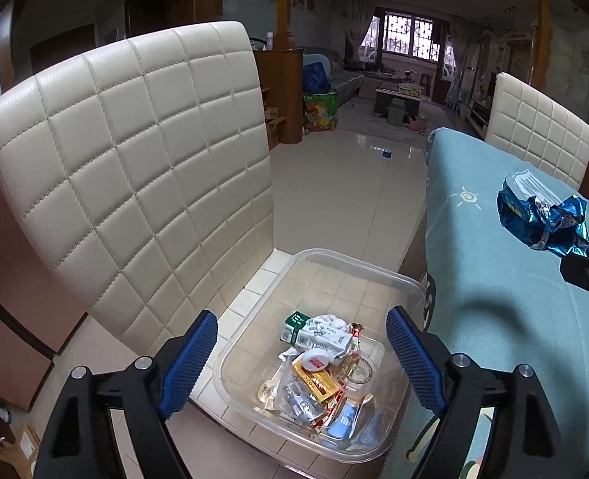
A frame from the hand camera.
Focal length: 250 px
(1) So how far away from us is the spot at pixel (428, 255) in this picture? In feet, please.
Solution: 0.9
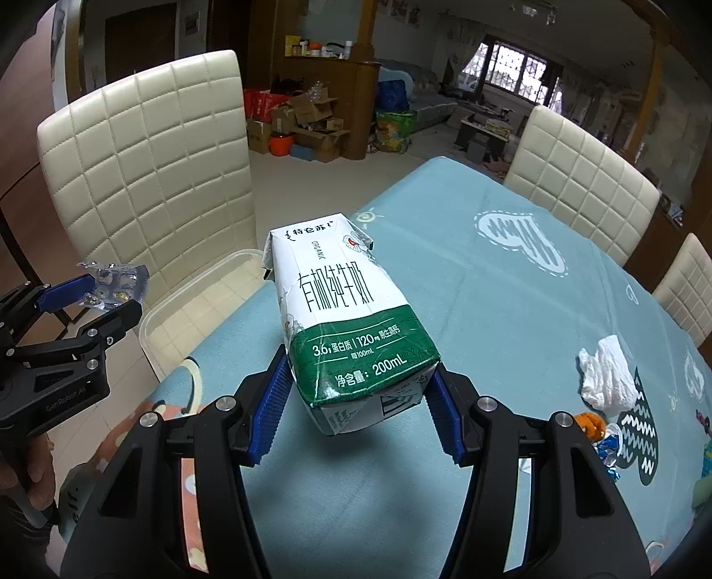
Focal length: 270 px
(2) So how far away from us is the spot at pixel (247, 307) in this picture? In feet, please.
Solution: 0.7
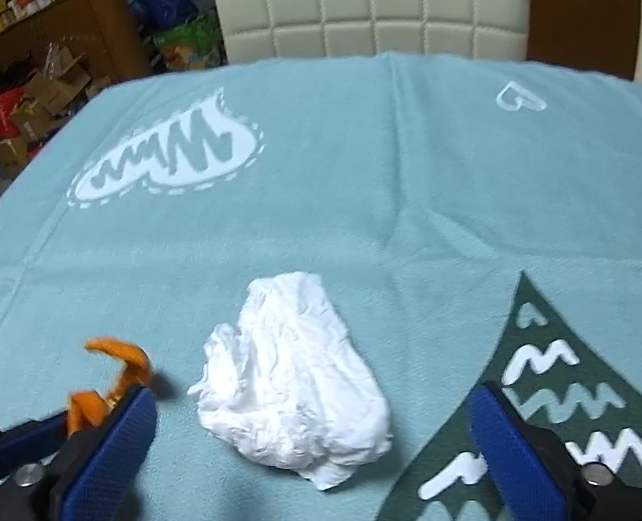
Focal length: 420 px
(3) So how far away from us is the white tissue located at (293, 387) in this picture? In feet, please.
Solution: 0.4
